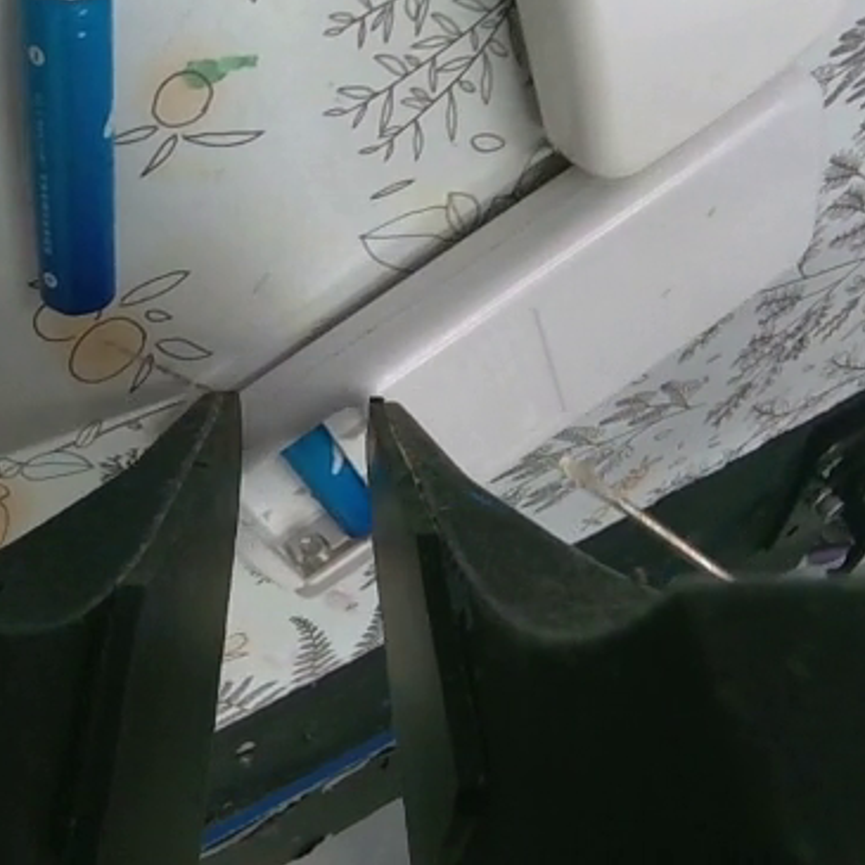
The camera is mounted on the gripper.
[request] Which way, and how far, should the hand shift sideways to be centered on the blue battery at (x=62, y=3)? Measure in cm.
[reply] Left by 2.5 centimeters.
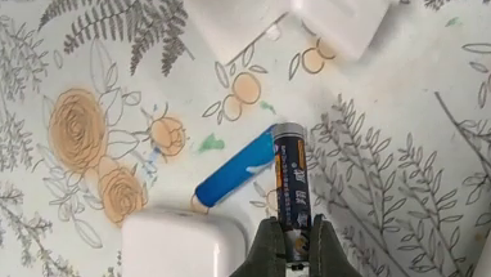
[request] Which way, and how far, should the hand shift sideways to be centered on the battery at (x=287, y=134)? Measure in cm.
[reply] Left by 0.4 centimeters.
